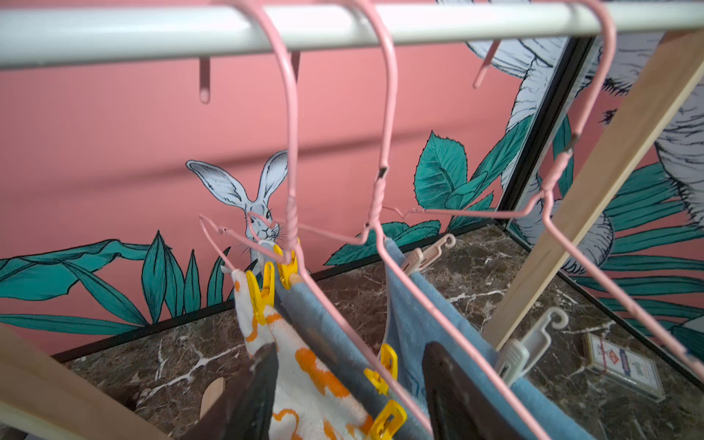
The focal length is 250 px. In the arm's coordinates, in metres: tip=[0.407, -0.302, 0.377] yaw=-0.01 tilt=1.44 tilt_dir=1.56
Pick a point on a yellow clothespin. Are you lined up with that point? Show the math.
Yellow clothespin: pixel (392, 417)
Spot straight below the gripper: below the image
Gap right in the image: about 0.034 m
Gap up in the image: about 0.017 m
Image right, in the arm's axes = (cos(yaw), sin(yaw)) = (cos(-0.01), sin(-0.01)) = (1.000, -0.010)
Image up, in the arm's axes = (-sin(yaw), cos(yaw)) = (0.010, 1.000)
Move = gap right * image right + gap up * image up = 0.034 * (1.000, -0.010) + 0.017 * (0.010, 1.000) = (0.034, 0.017) m
Goal = tip + move = (0.407, -0.302) + (0.034, 0.017) = (0.441, -0.285) m
Length of the move = sqrt(0.034^2 + 0.017^2) = 0.038 m
Lined up (within 0.02 m)? 0.038 >= 0.02, so no
